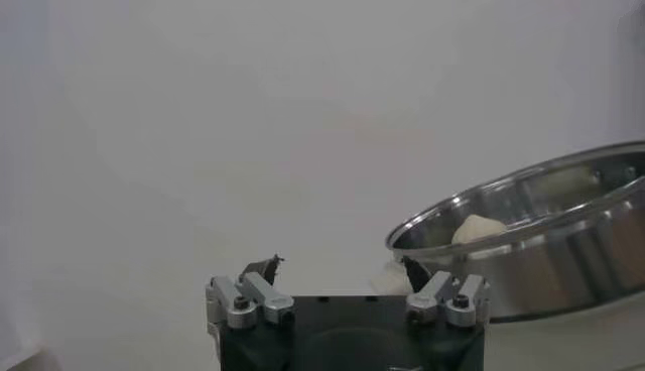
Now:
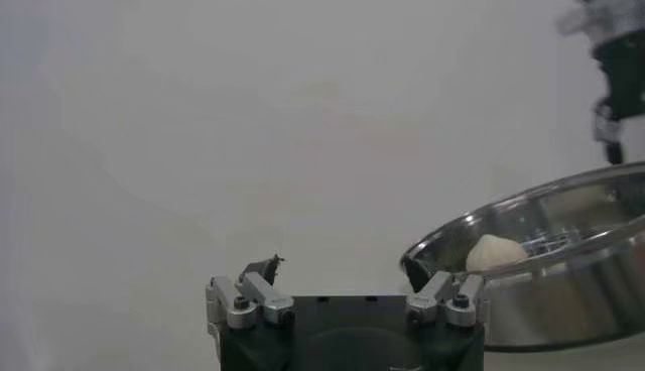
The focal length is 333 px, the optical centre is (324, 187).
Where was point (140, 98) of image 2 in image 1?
[129, 75]
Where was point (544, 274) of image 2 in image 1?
[523, 246]
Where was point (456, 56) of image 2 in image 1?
[449, 42]
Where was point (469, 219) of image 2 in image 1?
[456, 200]
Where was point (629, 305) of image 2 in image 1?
[601, 276]
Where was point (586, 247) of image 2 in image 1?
[563, 219]
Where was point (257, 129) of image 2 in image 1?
[248, 110]
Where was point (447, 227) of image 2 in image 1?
[435, 208]
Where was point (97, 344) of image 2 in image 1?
[85, 321]
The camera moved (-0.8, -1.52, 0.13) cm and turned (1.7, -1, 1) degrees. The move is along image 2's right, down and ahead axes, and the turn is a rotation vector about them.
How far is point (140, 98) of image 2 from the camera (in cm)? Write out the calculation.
Match in image 1: (129, 75)
Lens distortion: small
With the camera's turn undone = (129, 75) rotated by (-1.7, 1, -1) degrees = (137, 90)
Disparity in y = 90 − 98 = -8 px, too small to triangulate
Depth by eye ≈ 66.0 cm
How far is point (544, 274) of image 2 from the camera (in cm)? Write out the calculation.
Match in image 1: (523, 246)
Lens distortion: small
With the camera's turn undone = (523, 246) rotated by (-1.7, 1, -1) degrees = (533, 253)
Disparity in y = 253 − 274 = -21 px
Pixels from centre = 253 − 187 = 66 px
Depth = (focal length × move down − pixels from centre × move ahead) / disparity = (333 × (-1.52) − 66 × 0.13) / (-21) = (-506.16 − 8.58) / (-21) = -514.74 / (-21) = 24.5 cm
